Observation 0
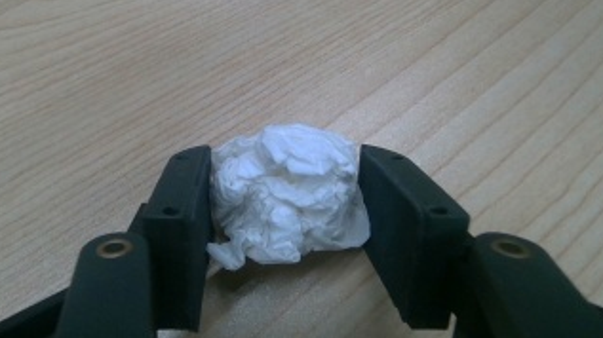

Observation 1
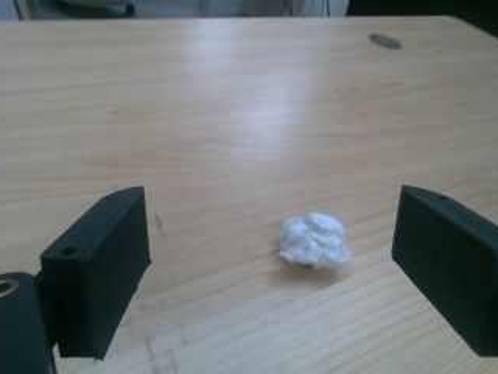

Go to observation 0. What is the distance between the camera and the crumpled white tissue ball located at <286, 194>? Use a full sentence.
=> The z-distance from the camera to the crumpled white tissue ball located at <286, 194> is 8.3 cm.
